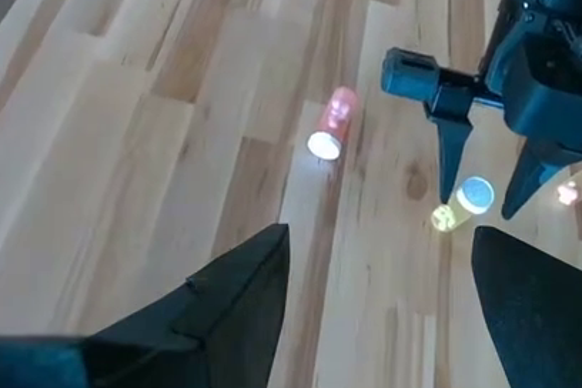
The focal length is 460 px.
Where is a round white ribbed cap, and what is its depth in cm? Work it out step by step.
Location: (477, 191)
Edges: (463, 182), (488, 207)
Apparent size = sqrt((488 - 463)**2 + (207 - 182)**2) = 35 px
Real size ~ 2.5 cm
Distance from the camera = focal length * real size / apparent size = 460 * 2.5 / 35 = 32.9 cm
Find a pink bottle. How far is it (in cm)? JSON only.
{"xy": [324, 141], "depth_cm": 37.5}
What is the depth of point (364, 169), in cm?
39.1
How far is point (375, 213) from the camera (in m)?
0.376
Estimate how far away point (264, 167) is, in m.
0.371
